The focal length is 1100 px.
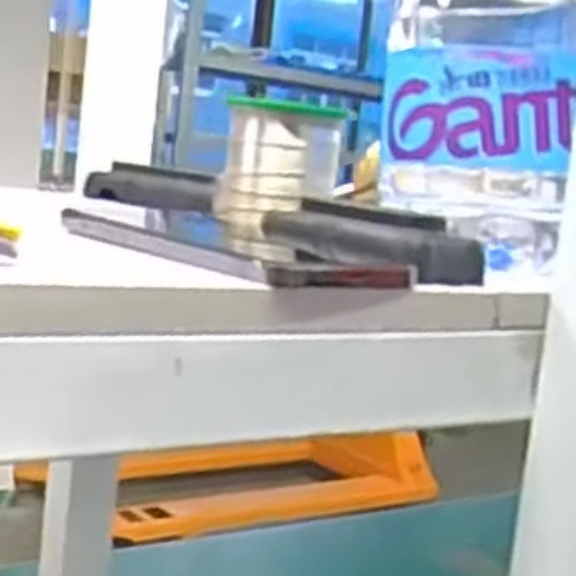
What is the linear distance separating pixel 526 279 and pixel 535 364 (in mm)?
38

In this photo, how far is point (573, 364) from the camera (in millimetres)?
454

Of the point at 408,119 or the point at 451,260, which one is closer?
the point at 451,260

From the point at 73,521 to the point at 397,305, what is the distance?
0.459m

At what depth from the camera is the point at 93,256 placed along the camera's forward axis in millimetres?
432

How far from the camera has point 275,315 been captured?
38.5cm

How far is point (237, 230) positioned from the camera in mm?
560

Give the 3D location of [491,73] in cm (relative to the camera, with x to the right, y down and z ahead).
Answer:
(8.8, -9.3, 47.5)

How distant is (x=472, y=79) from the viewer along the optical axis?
47.7 cm

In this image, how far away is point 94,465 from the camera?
2.587 ft

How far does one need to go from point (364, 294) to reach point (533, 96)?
143 mm

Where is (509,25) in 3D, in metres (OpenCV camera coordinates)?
(0.098, -0.116, 0.486)

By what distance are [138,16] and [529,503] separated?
0.463 metres

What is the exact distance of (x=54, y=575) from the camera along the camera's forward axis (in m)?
0.795

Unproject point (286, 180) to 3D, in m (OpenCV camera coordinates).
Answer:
(-0.001, -0.053, 0.540)

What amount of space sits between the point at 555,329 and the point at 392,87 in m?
0.136

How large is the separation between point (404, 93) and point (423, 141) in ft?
0.085

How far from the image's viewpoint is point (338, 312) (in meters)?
0.396

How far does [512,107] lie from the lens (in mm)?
479
